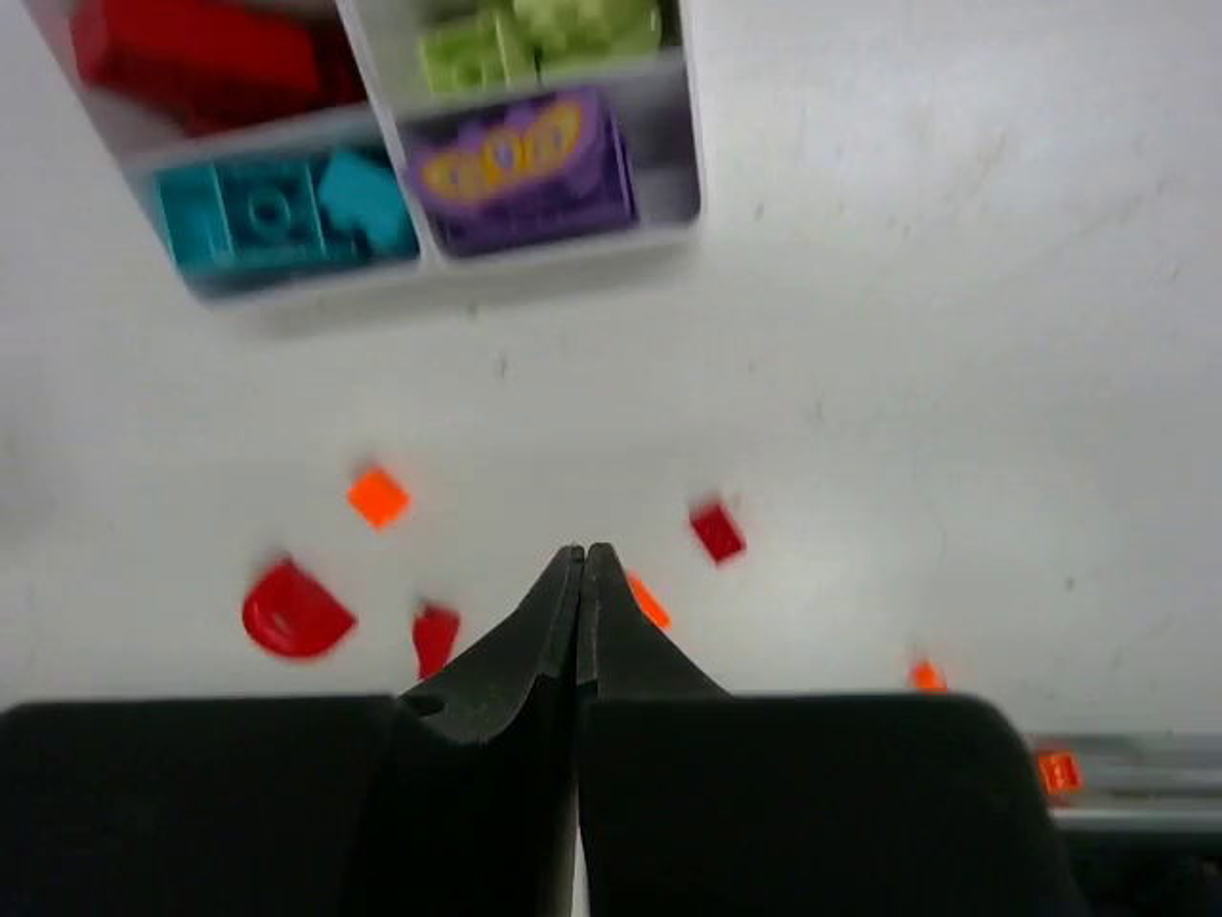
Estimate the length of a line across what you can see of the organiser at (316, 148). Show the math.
True size ≈ 19.2 cm
Opposite edges: (111, 152), (699, 152)
Apparent size = 699 − 111 = 588 px
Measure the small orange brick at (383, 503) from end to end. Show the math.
True size ≈ 2.5 cm
Opposite edges: (358, 478), (397, 517)
Apparent size = √((397 − 358)² + (517 − 478)²) = 55 px
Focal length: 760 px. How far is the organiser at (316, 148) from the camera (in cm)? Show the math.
Depth = focal length × true size / apparent size = 760 × 19.2 / 588 = 24.8 cm
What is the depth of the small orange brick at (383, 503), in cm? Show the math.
Depth = focal length × true size / apparent size = 760 × 2.5 / 55 = 34.5 cm
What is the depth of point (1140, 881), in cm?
33.5
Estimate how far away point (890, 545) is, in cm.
33.0
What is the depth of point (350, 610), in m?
0.371
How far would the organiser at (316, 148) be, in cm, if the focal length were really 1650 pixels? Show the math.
Depth = focal length × true size / apparent size = 1650 × 19.2 / 588 = 53.9 cm
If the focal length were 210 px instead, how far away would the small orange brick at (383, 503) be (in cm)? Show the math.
Depth = focal length × true size / apparent size = 210 × 2.5 / 55 = 9.5 cm
